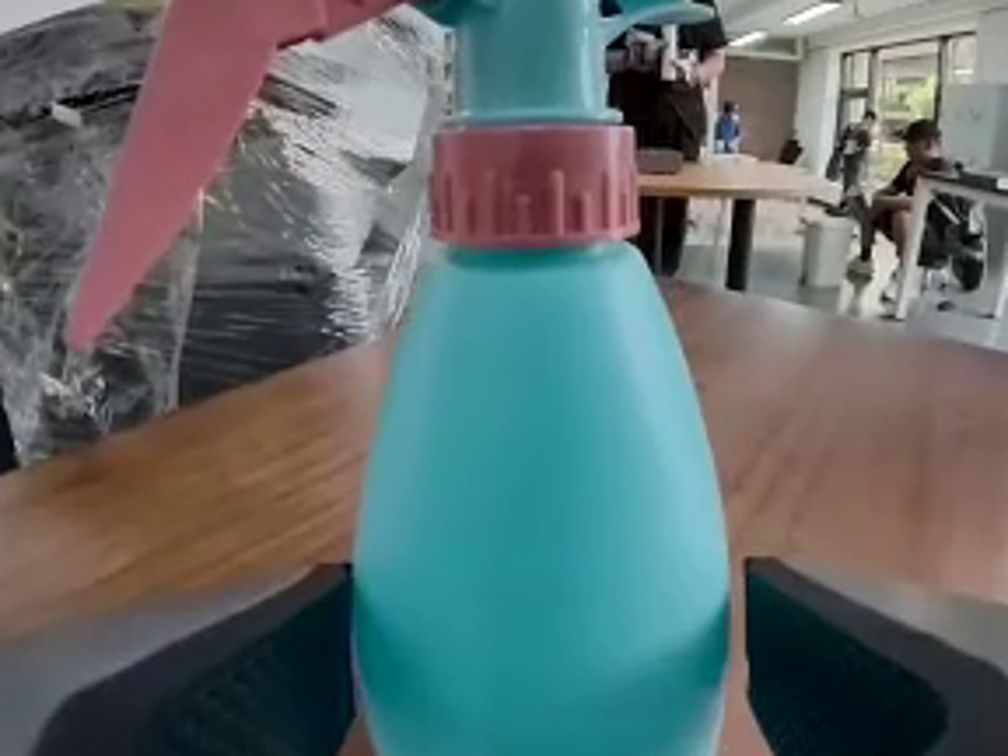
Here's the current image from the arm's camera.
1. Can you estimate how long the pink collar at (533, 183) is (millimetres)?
29 millimetres
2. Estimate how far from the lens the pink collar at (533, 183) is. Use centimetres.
6.6 centimetres
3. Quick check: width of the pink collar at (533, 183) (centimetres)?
1.6 centimetres
